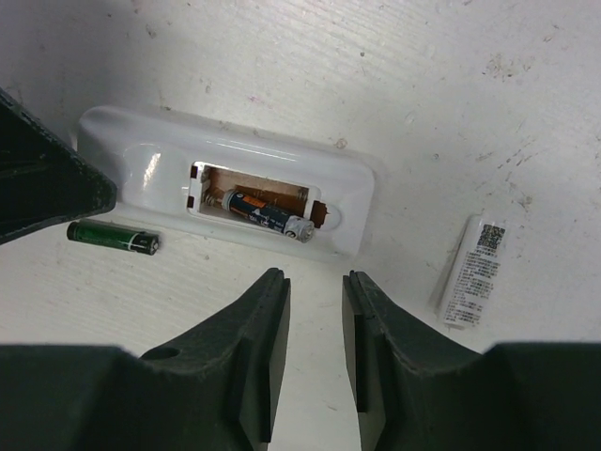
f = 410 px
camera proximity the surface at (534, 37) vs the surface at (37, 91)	surface at (534, 37)
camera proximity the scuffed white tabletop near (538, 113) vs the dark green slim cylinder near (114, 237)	scuffed white tabletop
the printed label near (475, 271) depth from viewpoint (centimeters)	19.4
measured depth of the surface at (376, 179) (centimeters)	19.0
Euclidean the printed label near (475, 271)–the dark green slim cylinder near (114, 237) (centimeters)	17.8
